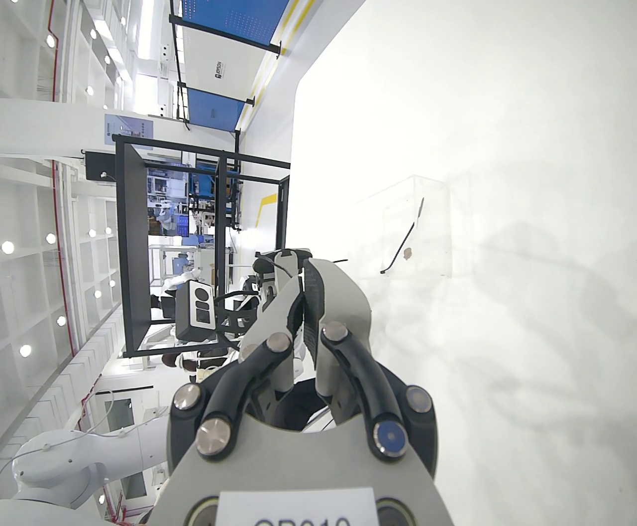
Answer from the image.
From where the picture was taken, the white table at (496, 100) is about 7.1 inches away.
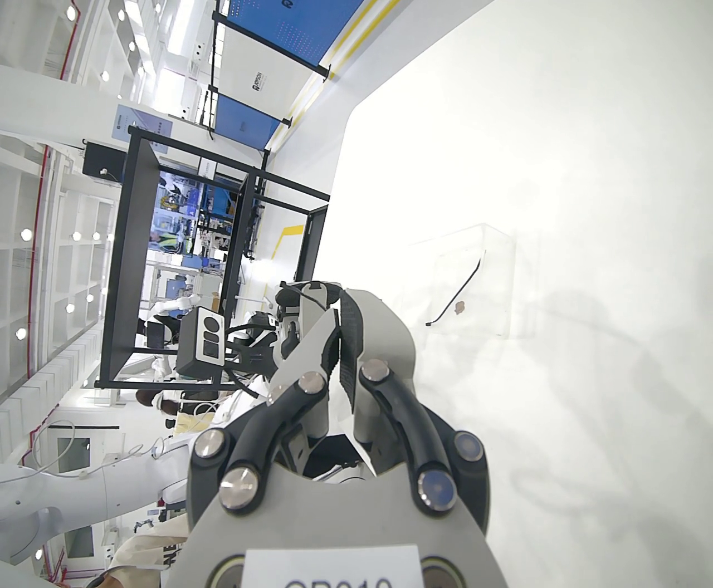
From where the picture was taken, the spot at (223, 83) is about 134.6 inches away.
